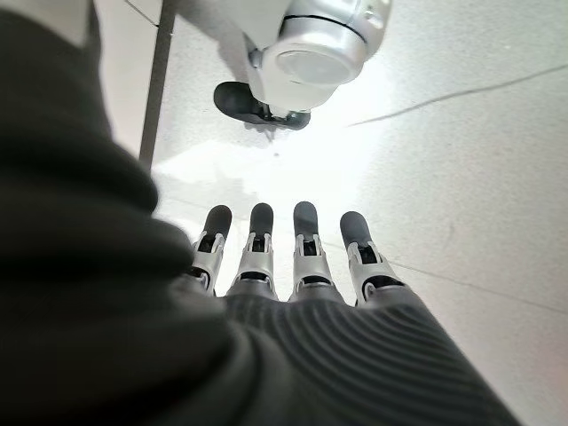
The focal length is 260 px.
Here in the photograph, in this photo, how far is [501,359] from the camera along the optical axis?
0.520 meters

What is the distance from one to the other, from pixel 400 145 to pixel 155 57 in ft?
1.393

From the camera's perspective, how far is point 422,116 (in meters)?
0.437

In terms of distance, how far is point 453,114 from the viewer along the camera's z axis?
43.2cm

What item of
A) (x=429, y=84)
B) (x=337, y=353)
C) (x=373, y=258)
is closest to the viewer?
(x=337, y=353)

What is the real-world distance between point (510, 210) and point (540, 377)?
37.0 cm

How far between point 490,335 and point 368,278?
0.623 m

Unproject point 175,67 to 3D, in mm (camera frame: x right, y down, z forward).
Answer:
(-148, -255, 450)

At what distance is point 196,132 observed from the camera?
1.554ft

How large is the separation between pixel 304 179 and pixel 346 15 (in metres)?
0.308

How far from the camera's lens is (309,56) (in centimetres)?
20.1

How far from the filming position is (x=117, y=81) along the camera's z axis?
0.336m

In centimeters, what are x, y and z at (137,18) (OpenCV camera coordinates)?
(-16.1, -25.4, 33.6)

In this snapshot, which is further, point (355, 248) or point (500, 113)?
point (500, 113)

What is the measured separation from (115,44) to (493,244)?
26.08 inches

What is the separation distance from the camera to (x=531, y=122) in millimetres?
423

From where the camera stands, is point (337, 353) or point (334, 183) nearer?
point (337, 353)

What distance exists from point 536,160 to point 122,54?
651 millimetres

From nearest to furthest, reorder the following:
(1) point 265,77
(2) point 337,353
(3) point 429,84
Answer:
(2) point 337,353 → (1) point 265,77 → (3) point 429,84

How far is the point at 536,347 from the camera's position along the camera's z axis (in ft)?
1.658

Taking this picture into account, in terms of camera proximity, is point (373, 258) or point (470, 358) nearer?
point (373, 258)

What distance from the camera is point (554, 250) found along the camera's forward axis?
18.19 inches

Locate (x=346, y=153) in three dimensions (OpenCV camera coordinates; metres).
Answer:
(0.147, -0.109, 0.463)
